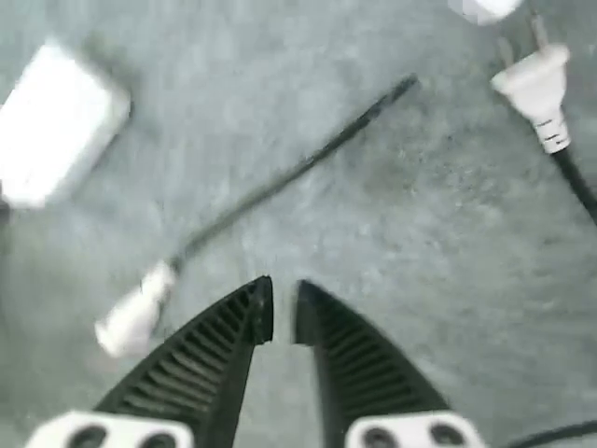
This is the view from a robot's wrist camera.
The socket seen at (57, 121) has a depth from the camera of 152 mm.
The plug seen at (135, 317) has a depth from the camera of 190 mm.
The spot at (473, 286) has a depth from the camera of 190 mm.
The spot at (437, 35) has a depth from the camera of 162 mm.
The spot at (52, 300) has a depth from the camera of 195 mm.
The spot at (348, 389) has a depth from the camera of 87 mm.
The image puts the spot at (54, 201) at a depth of 182 mm.
